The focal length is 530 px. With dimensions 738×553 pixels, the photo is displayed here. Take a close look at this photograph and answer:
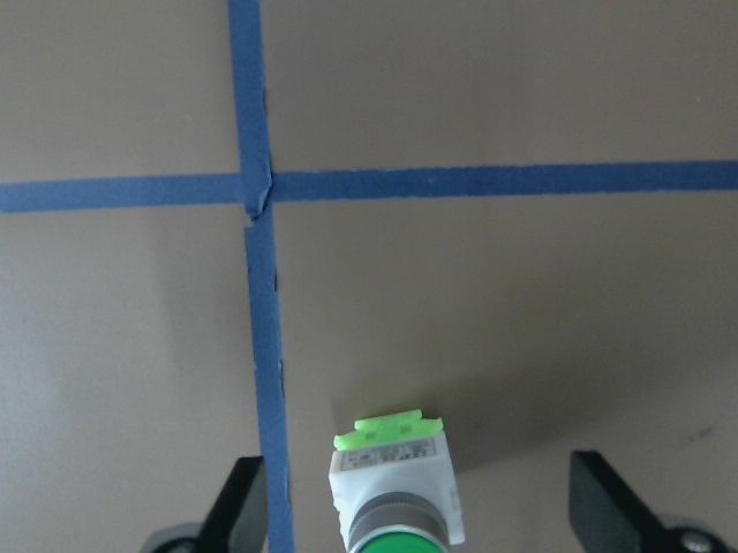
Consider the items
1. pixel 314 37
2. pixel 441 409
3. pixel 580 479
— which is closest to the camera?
pixel 580 479

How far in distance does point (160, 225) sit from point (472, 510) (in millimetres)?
151

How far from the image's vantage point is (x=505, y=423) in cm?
19.1

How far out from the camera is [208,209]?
180 mm

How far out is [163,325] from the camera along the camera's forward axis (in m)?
0.19

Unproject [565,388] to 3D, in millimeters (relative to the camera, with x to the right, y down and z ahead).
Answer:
(67, 41, 189)

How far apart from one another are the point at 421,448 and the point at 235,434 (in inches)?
2.83

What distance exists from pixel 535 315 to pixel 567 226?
0.03 meters

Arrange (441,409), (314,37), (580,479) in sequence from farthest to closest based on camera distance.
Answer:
(441,409) → (314,37) → (580,479)

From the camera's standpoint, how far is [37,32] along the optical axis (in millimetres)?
171

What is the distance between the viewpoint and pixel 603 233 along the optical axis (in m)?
0.18

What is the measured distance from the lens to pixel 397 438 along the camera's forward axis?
173 millimetres

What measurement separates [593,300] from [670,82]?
2.94 inches

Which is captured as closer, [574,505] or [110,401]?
[574,505]

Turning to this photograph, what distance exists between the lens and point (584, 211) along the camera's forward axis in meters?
0.18

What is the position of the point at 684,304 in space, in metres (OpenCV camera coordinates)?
(0.106, 0.011, 0.183)

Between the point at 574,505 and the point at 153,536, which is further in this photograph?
the point at 153,536

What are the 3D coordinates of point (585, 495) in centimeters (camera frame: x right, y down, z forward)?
(5.4, 5.7, 13.6)

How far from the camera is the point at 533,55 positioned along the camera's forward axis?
0.559ft

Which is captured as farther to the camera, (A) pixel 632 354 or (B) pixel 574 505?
(A) pixel 632 354

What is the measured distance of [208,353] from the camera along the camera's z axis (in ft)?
0.62

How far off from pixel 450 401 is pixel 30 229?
15.7 centimetres

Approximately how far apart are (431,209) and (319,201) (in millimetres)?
38
